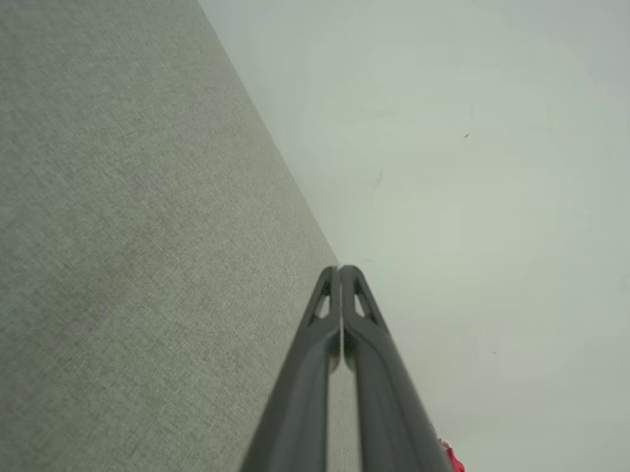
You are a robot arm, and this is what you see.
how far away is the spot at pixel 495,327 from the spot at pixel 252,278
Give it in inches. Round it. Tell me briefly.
Around 27 inches, point to point.
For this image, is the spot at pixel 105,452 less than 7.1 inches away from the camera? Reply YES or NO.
YES
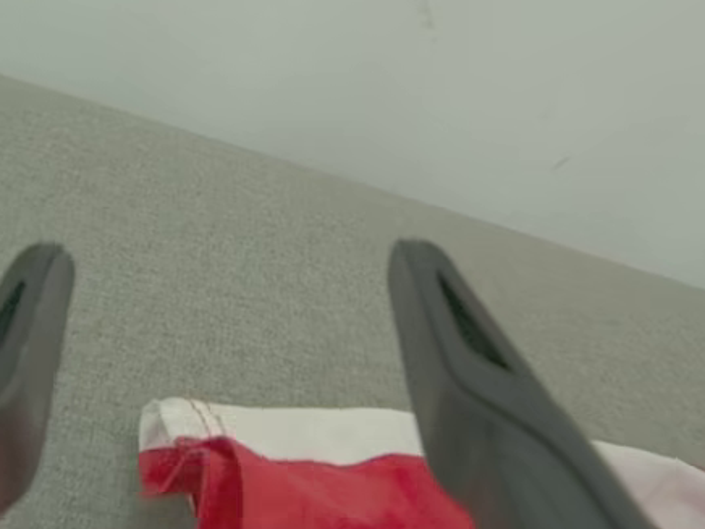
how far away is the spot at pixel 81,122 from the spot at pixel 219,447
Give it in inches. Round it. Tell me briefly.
Around 10 inches, point to point.
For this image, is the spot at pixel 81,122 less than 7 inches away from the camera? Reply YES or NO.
NO
